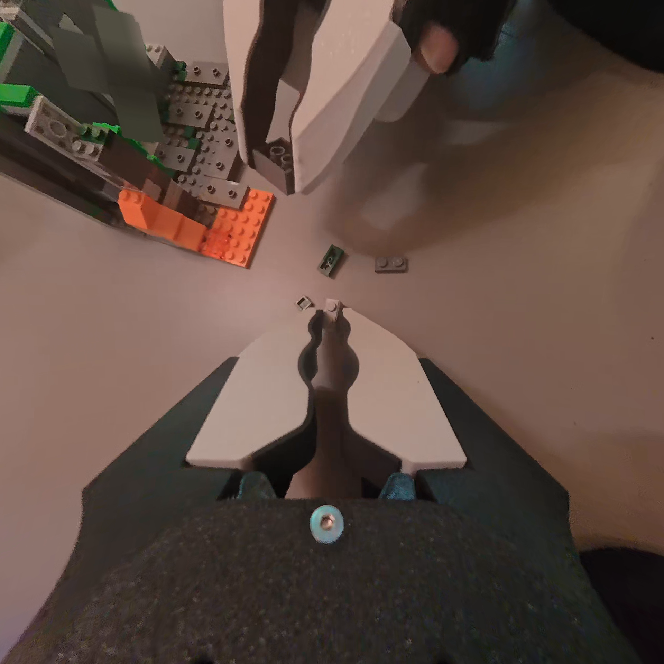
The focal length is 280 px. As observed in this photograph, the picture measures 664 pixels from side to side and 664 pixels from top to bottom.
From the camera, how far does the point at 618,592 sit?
98mm

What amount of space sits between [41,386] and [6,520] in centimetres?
8.5

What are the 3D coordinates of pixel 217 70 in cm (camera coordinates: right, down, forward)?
(-7.7, -17.6, 18.7)

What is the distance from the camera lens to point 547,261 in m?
0.132

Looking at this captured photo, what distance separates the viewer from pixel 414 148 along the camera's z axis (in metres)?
0.156

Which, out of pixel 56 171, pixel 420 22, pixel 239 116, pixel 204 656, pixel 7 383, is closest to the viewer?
pixel 204 656

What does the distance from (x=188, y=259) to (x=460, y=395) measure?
0.175 meters

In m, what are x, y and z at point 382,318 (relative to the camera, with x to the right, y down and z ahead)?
(0.027, -0.007, 0.146)

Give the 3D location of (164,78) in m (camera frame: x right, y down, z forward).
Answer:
(-0.118, -0.178, 0.196)

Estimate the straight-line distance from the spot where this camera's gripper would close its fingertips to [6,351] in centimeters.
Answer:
24.4

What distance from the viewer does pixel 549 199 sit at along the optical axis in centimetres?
13.6

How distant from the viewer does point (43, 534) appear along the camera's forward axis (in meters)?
0.172

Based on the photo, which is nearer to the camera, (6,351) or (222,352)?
(222,352)

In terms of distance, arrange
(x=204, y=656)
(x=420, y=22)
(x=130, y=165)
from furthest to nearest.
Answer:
1. (x=130, y=165)
2. (x=420, y=22)
3. (x=204, y=656)

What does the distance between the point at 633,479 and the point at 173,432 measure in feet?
0.559

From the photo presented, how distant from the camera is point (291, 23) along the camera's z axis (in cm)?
10.1

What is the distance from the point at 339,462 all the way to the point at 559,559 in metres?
0.102

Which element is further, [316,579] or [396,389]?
[396,389]

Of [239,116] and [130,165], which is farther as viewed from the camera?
[130,165]

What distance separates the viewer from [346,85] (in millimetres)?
85

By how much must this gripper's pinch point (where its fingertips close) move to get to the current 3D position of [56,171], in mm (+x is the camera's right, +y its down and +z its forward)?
(-160, -84, 19)

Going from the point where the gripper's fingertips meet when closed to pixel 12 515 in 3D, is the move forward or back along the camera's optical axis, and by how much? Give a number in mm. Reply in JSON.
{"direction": "forward", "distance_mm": 35}

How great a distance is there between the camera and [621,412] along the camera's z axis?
117 mm

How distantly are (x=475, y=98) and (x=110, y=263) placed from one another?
0.819 ft

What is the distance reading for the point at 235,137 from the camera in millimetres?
176

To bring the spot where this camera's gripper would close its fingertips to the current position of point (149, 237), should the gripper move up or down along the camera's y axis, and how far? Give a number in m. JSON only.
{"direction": "up", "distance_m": 0.054}

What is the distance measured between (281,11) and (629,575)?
0.235m
